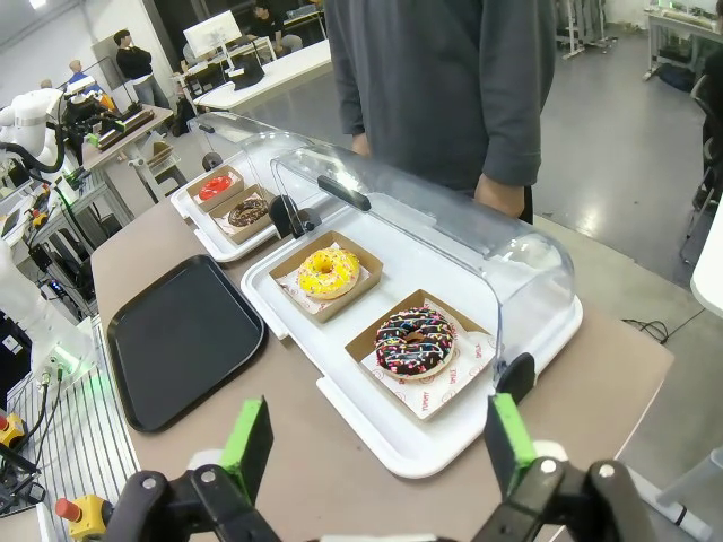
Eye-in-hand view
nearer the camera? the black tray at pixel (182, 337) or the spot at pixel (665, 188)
the black tray at pixel (182, 337)
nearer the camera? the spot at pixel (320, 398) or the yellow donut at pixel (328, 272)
the spot at pixel (320, 398)
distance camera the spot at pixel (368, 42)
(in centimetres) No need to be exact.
57 cm
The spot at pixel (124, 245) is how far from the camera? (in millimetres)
937 mm
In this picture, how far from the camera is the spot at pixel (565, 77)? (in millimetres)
2888 mm
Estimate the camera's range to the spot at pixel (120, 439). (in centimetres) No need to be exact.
67 cm
